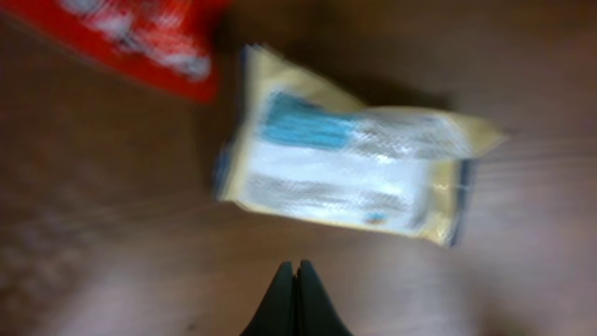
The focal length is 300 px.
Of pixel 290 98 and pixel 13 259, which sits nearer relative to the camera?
pixel 290 98

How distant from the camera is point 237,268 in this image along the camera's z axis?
0.29m

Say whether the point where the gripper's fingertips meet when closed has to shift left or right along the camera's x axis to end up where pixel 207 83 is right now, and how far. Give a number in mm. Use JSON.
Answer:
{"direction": "left", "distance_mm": 70}

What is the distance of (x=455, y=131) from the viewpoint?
224 mm

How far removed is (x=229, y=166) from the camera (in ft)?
0.82

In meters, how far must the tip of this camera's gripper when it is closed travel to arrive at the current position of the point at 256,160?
0.14

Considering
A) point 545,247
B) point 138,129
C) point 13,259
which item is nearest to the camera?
point 138,129

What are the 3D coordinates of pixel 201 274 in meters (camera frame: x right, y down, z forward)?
(-0.095, 0.102, 0.291)

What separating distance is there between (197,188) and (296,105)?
0.376 feet

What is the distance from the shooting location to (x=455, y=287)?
0.34 meters

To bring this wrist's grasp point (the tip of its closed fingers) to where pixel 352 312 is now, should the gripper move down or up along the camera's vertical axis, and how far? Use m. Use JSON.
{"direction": "down", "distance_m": 0.124}

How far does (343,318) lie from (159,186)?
24.0cm

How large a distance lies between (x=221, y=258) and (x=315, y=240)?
9.1 cm

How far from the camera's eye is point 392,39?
237mm

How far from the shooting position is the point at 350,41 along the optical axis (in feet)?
0.77

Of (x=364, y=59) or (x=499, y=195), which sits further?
(x=499, y=195)

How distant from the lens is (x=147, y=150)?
0.801 feet

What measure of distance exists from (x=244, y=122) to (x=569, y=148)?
312 mm

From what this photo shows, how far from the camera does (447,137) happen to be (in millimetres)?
225

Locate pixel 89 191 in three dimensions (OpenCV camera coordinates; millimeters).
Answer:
(-175, 19, 250)

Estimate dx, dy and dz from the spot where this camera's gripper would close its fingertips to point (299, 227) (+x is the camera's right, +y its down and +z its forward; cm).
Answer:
(0.1, 2.1, 19.1)

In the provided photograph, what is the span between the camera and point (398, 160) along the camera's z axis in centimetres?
23.2

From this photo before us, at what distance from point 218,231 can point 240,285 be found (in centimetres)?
6.4

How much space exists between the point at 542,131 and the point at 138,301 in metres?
0.42

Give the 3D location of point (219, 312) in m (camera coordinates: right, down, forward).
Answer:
(-0.082, 0.147, 0.310)

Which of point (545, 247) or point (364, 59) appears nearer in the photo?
point (364, 59)

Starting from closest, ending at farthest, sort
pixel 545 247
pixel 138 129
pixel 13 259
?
pixel 138 129 → pixel 13 259 → pixel 545 247
